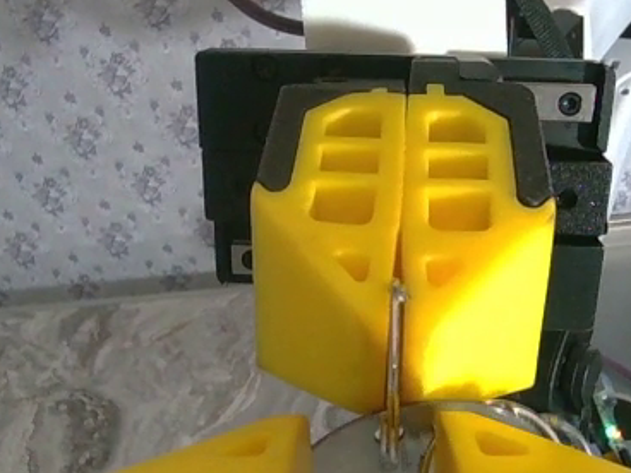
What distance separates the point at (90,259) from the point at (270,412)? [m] approximately 0.362 meters
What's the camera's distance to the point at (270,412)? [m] approximately 0.573 meters
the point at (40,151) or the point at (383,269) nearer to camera the point at (383,269)
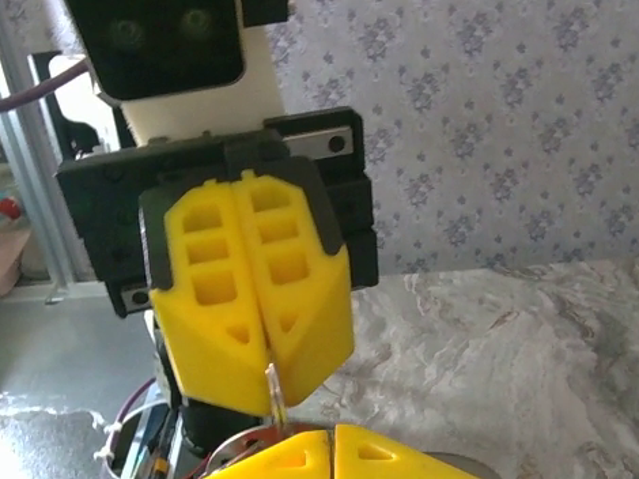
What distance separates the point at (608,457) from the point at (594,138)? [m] approximately 0.426 meters
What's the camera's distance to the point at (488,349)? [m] approximately 0.564 meters
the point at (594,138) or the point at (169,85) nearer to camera the point at (169,85)
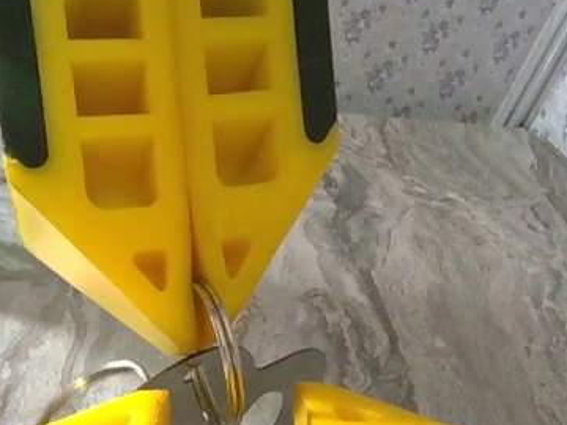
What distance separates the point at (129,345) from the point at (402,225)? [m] approximately 0.312 meters
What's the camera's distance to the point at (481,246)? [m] approximately 0.638 meters
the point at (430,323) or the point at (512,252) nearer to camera the point at (430,323)
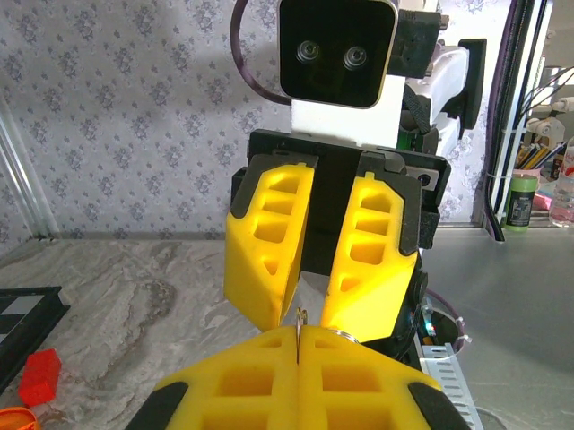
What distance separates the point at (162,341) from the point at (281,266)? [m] approximately 0.461 meters
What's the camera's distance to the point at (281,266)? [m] approximately 0.109 meters
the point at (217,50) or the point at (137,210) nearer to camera the point at (217,50)
